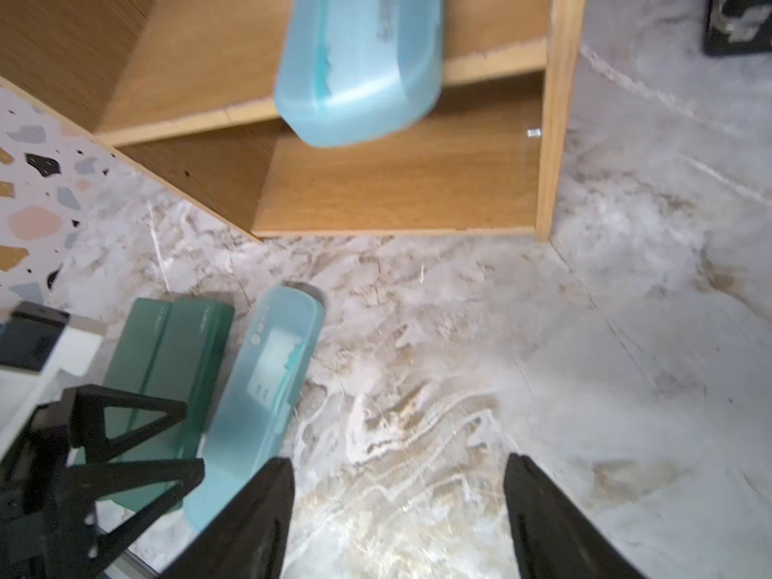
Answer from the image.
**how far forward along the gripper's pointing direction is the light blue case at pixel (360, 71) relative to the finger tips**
~8.7 centimeters

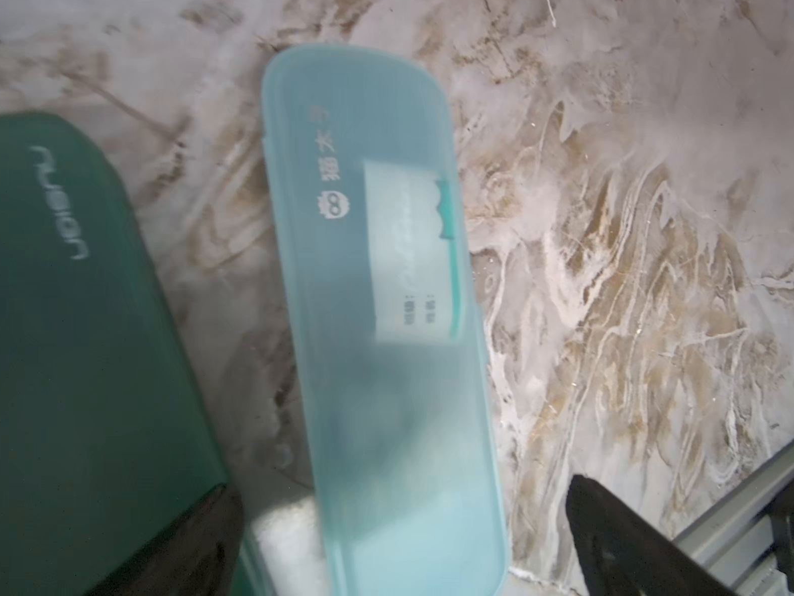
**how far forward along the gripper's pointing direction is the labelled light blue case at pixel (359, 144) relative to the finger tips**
~7.0 centimeters

